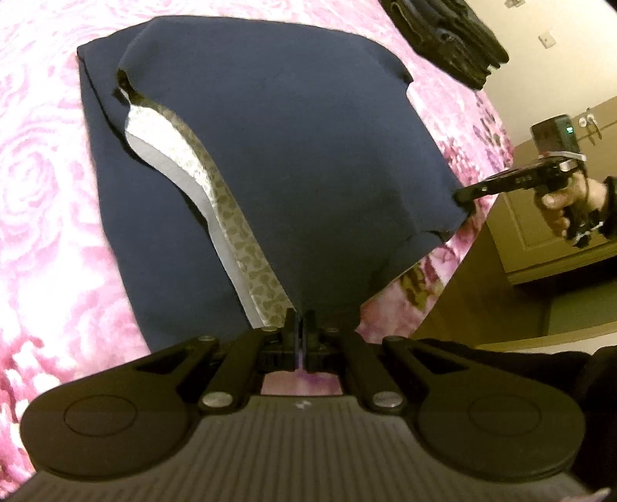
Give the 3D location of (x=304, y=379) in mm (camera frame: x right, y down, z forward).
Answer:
(-2, 91, 190)

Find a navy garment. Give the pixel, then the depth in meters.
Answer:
(301, 153), 0.232 meters

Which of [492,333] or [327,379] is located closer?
[327,379]

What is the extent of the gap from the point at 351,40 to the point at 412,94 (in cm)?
13.4

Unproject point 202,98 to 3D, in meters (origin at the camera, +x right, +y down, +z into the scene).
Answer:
(-0.084, -0.122, 0.198)

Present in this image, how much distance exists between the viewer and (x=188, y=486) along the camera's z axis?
33 mm

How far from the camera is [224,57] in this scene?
21.7cm

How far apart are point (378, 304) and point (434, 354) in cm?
16.4

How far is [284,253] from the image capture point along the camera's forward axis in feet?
0.67

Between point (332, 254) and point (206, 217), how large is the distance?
9.9 centimetres

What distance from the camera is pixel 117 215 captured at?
0.491ft

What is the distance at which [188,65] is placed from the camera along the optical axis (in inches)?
7.75

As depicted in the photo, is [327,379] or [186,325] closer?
[186,325]

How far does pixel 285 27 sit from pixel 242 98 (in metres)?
0.15

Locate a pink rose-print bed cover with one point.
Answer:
(40, 215)

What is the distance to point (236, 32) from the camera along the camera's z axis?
0.761 ft

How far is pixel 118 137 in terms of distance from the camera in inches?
6.31

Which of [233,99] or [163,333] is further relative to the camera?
[233,99]

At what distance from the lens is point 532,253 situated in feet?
5.85
